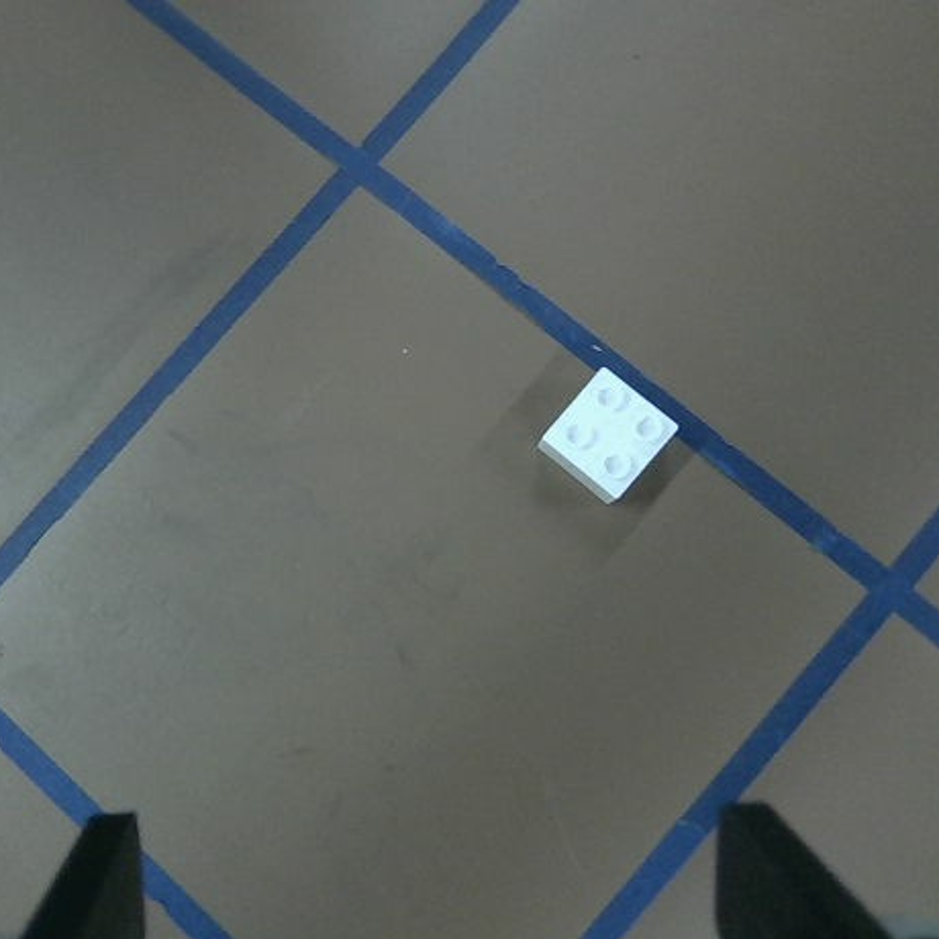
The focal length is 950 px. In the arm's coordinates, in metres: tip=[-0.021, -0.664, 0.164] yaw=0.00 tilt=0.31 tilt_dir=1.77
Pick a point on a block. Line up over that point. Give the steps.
Block: at (609, 433)
Going straight down, the gripper lands at: (423, 750)
Error right in the image ≈ 0.064 m
Error up in the image ≈ 0.102 m
Image right, in the arm's axes = (cos(yaw), sin(yaw)) = (cos(0.00), sin(0.00)) = (1.000, 0.000)
Image up, in the arm's axes = (-sin(yaw), cos(yaw)) = (0.000, 1.000)
Move = error right · image right + error up · image up = 0.064 · (1.000, 0.000) + 0.102 · (0.000, 1.000) = (0.064, 0.102) m
Goal = tip + move = (-0.021, -0.664) + (0.064, 0.102) = (0.043, -0.562) m
Distance to move = √(0.064² + 0.102²) = 0.120 m
Lined up before the move (within 0.02 m)? 0.120 ≥ 0.02, so no
